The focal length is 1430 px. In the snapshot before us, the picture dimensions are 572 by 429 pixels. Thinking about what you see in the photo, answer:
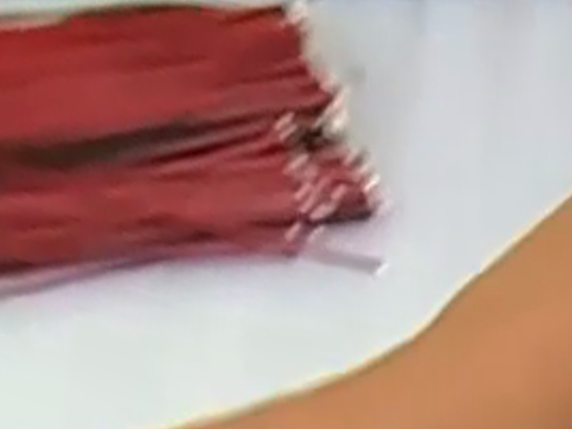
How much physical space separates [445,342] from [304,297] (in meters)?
0.103

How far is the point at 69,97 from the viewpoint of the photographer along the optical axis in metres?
0.367

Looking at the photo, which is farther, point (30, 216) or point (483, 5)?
point (483, 5)

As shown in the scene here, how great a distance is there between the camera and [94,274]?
0.331 meters

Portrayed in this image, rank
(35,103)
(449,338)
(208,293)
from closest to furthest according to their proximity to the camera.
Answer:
(449,338), (208,293), (35,103)

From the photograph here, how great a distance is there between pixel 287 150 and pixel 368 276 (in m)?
0.043

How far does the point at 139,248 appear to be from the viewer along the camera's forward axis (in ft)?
1.095

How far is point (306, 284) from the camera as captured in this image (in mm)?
325

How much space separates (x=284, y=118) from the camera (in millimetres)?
353

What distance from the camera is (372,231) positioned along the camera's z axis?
1.089 feet

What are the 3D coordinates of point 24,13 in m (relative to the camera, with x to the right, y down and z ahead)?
(-0.075, -0.057, 0.409)

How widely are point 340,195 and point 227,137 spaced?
0.033m

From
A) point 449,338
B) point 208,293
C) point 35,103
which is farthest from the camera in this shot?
point 35,103

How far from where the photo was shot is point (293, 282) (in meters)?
0.326

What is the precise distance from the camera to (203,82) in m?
0.364

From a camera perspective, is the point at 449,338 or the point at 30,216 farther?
the point at 30,216

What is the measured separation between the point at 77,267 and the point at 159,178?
0.030 metres

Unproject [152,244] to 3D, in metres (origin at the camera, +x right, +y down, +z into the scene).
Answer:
(-0.031, 0.007, 0.334)

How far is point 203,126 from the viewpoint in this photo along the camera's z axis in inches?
13.89

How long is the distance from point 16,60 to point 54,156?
40mm

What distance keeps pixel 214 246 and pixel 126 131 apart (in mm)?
44

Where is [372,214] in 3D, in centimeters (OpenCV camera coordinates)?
(2.0, 0.0, 33.7)
